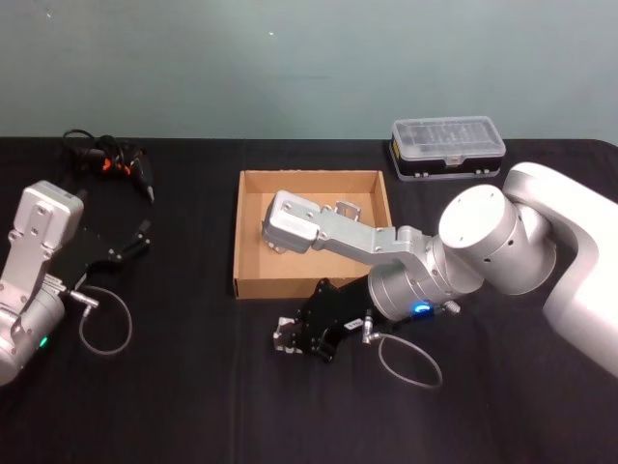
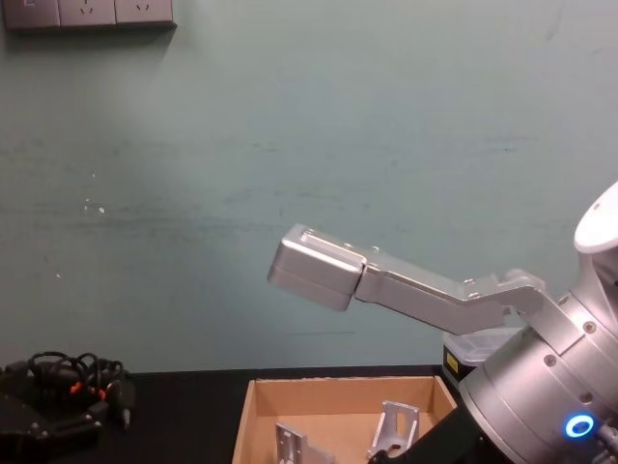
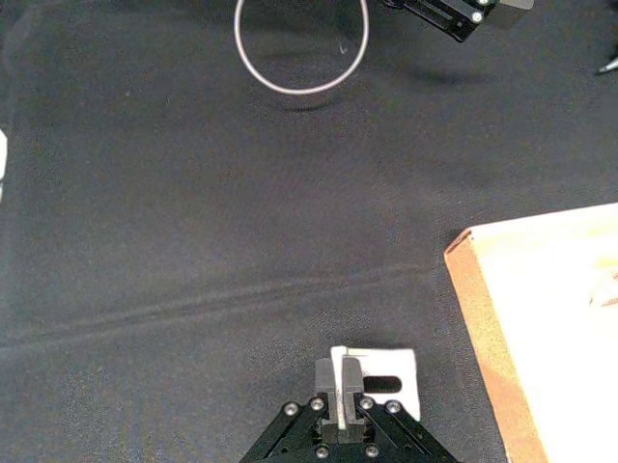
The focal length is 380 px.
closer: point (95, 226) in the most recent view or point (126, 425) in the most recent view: point (126, 425) in the most recent view
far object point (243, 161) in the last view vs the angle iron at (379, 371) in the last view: point (243, 161) in the last view
